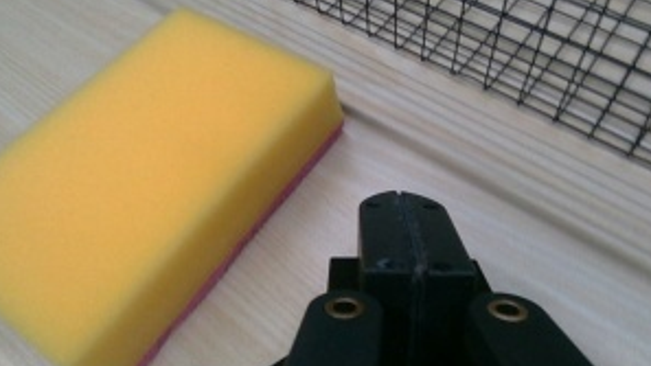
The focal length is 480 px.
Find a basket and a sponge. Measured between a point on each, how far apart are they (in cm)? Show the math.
Basket: at (590, 31), depth ≈ 18.7 cm
Sponge: at (134, 178), depth ≈ 13.7 cm
Gap in the image plane ≈ 16.8 cm
Depth gap = 18.7 − 13.7 = 5.0 cm
Distance = √(gap in the image plane² + depth gap²) = √(16.8² + 5.0²) = 17.5 cm
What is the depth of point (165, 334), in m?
0.137
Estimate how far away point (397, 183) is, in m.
0.161
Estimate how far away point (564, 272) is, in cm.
14.0
